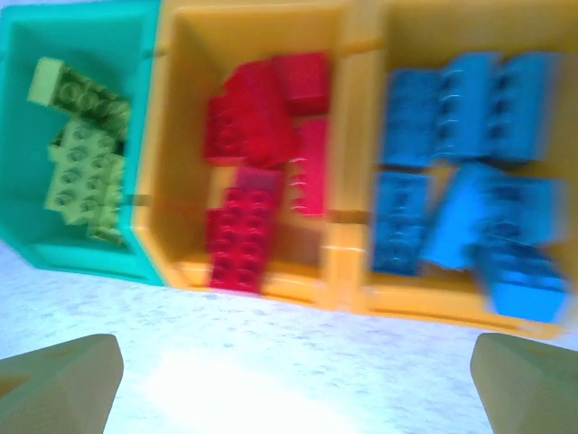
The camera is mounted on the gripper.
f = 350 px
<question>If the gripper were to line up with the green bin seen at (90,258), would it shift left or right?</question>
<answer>Looks like left.</answer>
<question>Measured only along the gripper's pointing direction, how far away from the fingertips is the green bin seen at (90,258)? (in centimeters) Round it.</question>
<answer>That'd be 14 cm.</answer>
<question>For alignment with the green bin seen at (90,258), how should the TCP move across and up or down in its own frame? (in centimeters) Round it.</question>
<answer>You'd move 14 cm to the left and 6 cm down.</answer>
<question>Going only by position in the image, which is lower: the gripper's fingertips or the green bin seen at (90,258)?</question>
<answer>The gripper's fingertips are lower in the image.</answer>
